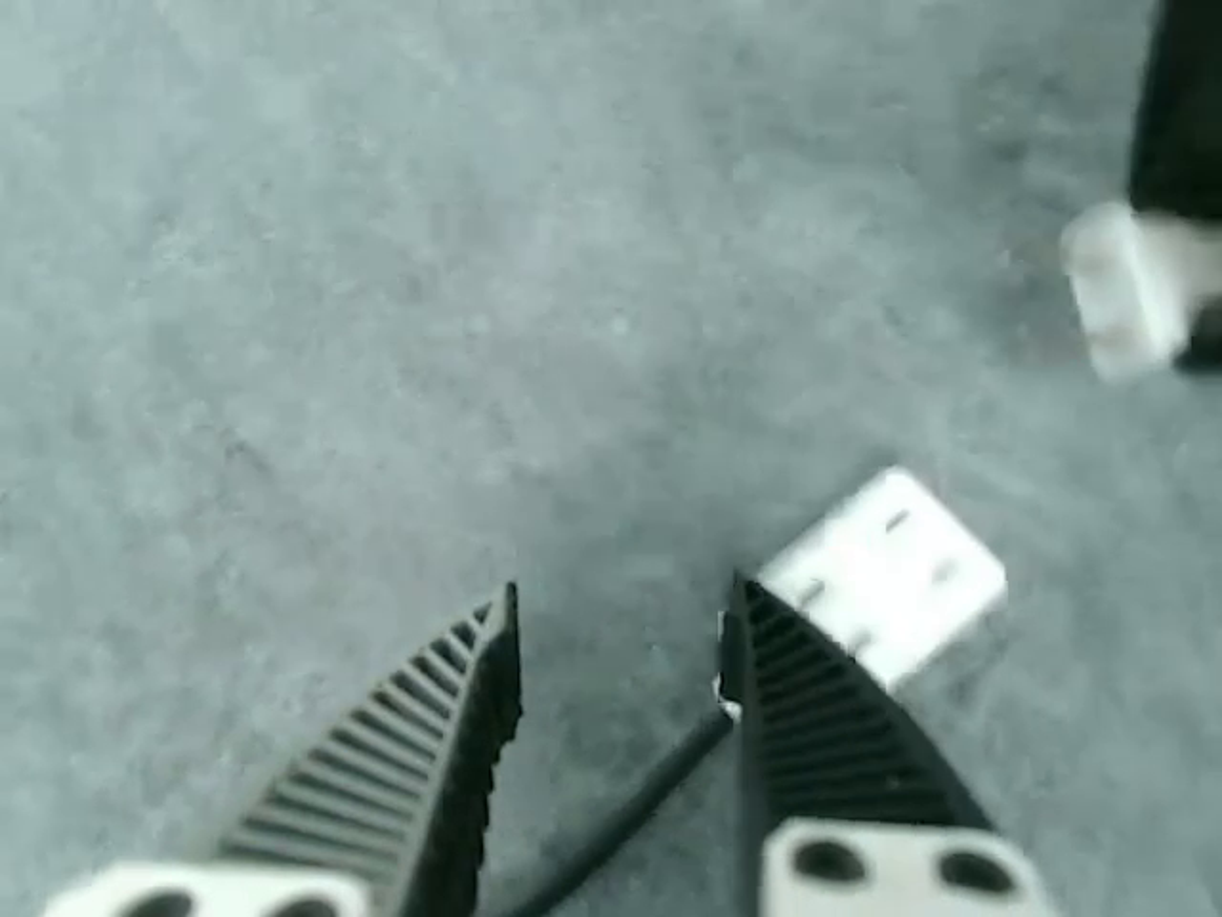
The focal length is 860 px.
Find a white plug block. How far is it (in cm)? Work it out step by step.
Position in the image: (888, 574)
Endpoints: (830, 515), (942, 646)
Size in pixels = √((942 − 830)² + (646 − 515)²) = 172 px
Physical size ≈ 3.1 cm
Distance from the camera = focal length × physical size / size in pixels = 860 × 3.1 / 172 = 15.5 cm
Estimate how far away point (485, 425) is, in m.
0.21
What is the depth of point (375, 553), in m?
0.20
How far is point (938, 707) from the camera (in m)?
0.17
